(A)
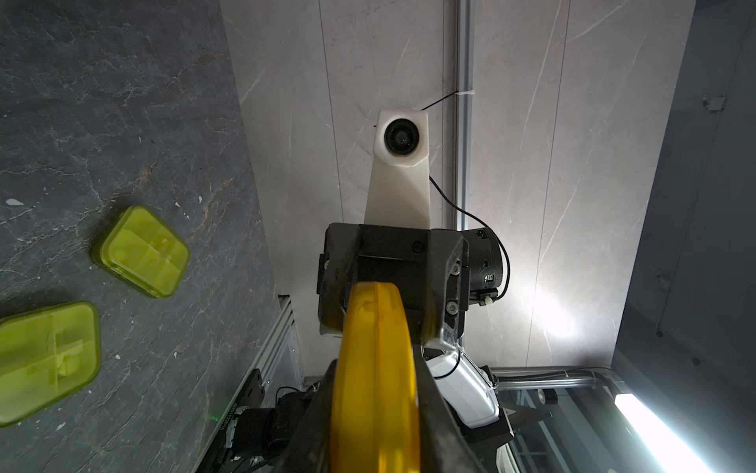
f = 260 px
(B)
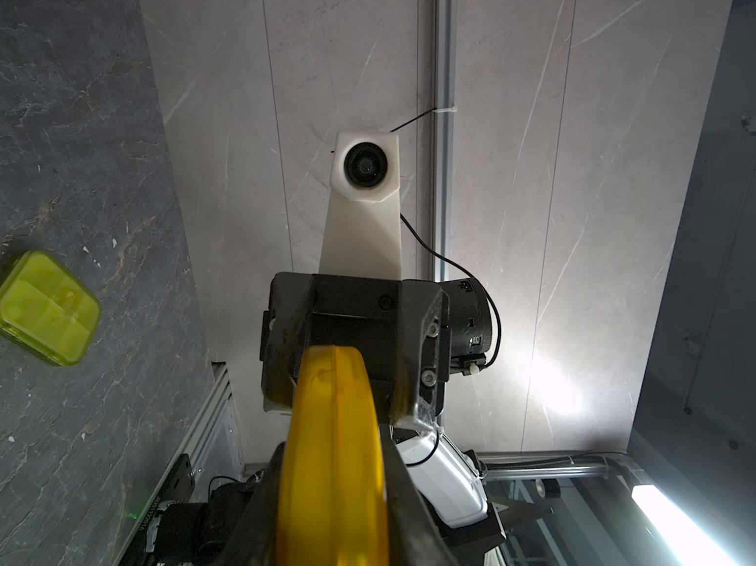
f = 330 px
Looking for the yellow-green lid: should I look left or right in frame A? Left.
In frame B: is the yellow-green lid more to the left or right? Left.
